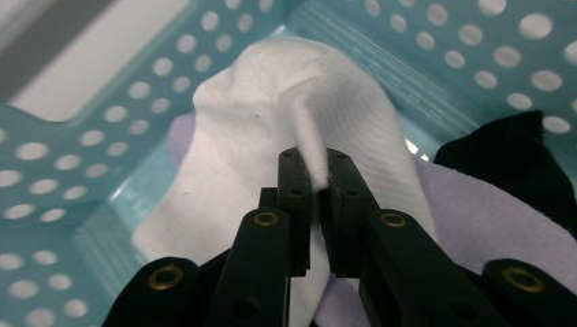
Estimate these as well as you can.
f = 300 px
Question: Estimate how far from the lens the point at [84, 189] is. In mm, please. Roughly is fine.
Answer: 146 mm

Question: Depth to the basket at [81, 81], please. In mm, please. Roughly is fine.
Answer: 113 mm

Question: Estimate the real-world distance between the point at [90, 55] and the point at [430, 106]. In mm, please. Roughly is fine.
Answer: 146 mm

